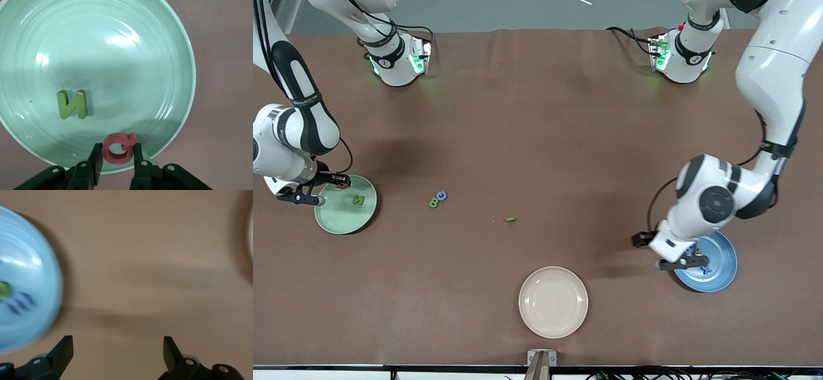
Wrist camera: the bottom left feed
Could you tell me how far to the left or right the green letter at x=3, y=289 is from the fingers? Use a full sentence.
Laterally, the green letter at x=3, y=289 lies away from the gripper tips by 16.2 cm to the left.
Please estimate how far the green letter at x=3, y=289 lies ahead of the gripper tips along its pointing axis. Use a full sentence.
Ignoring sideways offset, the green letter at x=3, y=289 is ahead of the fingertips along the gripper's axis by 5.1 cm.
